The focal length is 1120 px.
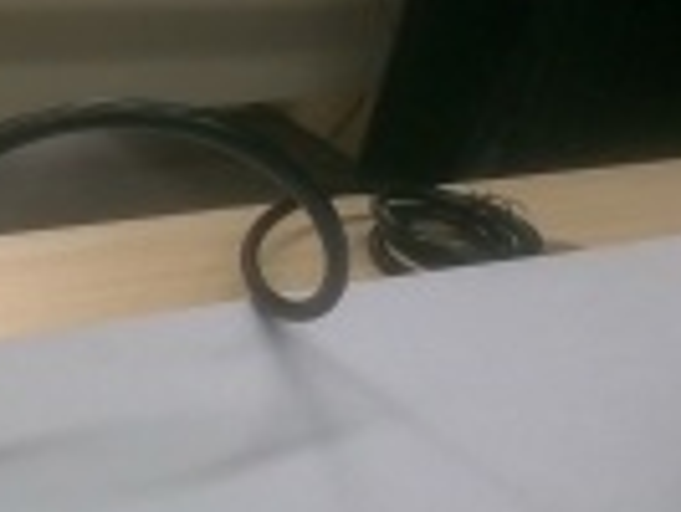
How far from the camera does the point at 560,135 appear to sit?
156.1 cm

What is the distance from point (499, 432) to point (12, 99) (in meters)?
1.308

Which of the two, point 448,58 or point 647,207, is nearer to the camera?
point 647,207

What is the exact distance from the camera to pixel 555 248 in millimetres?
533

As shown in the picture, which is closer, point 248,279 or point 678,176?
point 248,279

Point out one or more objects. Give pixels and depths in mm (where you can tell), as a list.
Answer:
- tan strip [69,279]: 418 mm
- black cable [64,120]

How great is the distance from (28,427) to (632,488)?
0.180m

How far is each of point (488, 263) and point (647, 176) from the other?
22.3 cm

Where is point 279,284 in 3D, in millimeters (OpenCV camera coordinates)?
(-26, 12, 450)

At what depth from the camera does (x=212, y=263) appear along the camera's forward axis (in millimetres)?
455

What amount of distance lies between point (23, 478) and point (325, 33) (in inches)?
63.07

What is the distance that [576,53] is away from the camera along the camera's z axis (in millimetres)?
1517

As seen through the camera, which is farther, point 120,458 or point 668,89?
point 668,89

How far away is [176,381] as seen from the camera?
1.119 ft

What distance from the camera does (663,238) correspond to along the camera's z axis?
0.583 meters

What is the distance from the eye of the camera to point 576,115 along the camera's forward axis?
1540mm

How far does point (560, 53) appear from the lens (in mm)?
1529

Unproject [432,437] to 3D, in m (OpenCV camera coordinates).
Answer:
(0.027, 0.056, 0.346)
